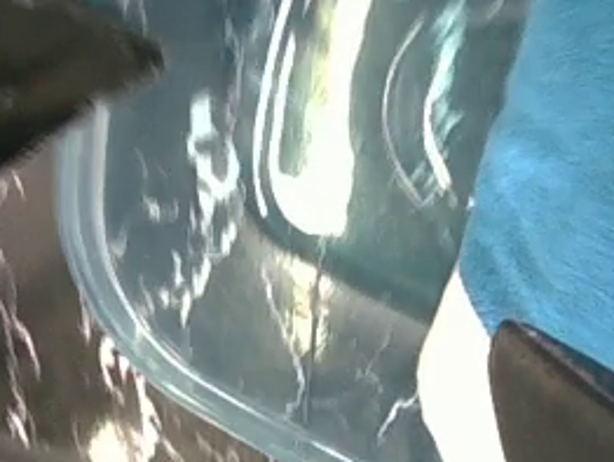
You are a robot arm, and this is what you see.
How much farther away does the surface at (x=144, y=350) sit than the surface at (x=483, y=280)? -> 15.0 cm.
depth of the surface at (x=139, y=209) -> 41.3 cm.
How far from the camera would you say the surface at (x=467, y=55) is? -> 33.9 cm.
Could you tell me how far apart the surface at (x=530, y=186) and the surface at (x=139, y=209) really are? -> 20.1 cm.
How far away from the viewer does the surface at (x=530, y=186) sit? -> 26.9 cm.
